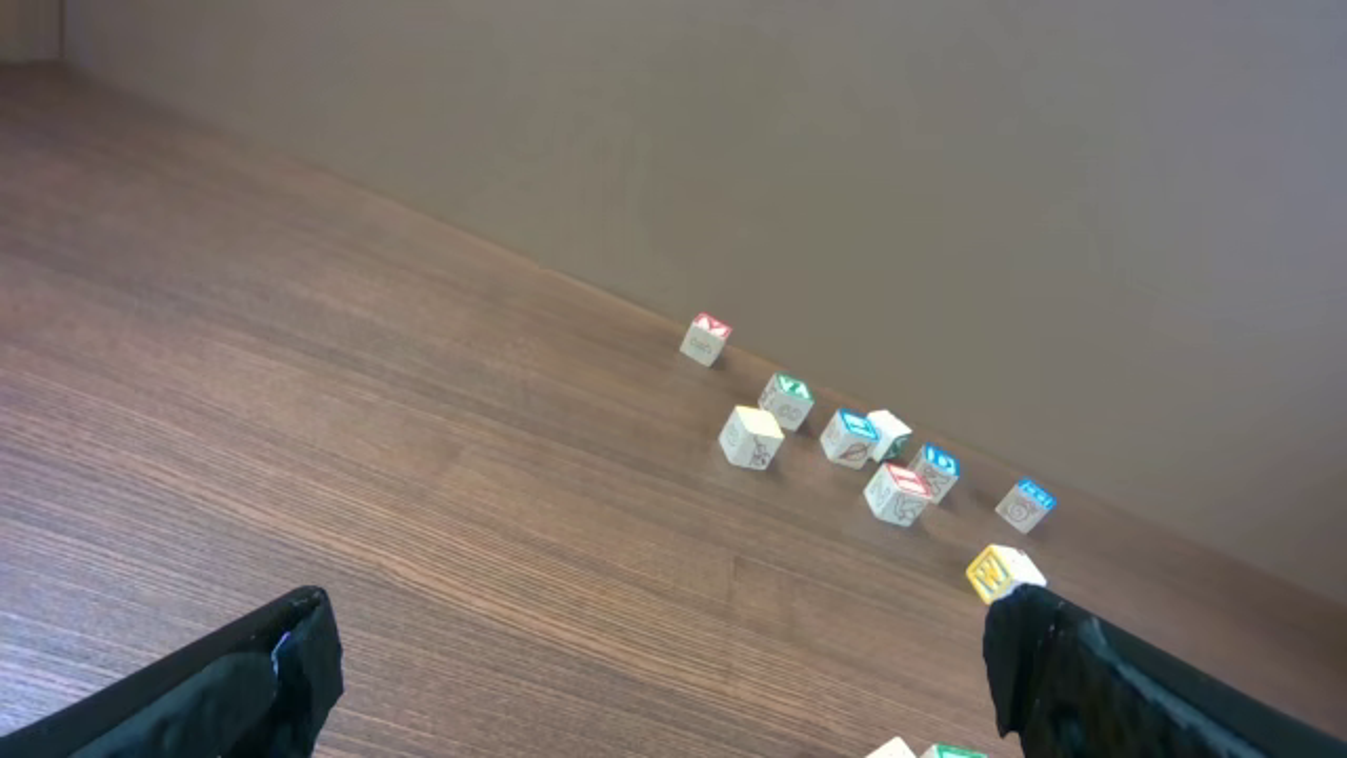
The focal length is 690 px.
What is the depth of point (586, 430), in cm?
43.3
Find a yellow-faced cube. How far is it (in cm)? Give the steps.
Position in the image: (1002, 569)
Edges: (970, 580), (1031, 562)
Span in pixels = √((1031 - 970)² + (580 - 562)²) = 64 px
Actual span ≈ 4.0 cm
Distance from the camera = focal length · actual span / span in pixels = 690 · 4.0 / 64 = 43.1 cm
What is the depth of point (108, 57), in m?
0.578
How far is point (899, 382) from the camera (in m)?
0.647
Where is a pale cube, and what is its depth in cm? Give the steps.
Position in the image: (750, 434)
Edges: (735, 465), (765, 412)
Span in pixels = √((765 - 735)² + (465 - 412)²) = 61 px
Actual span ≈ 4.2 cm
Distance from the camera = focal length · actual span / span in pixels = 690 · 4.2 / 61 = 47.5 cm
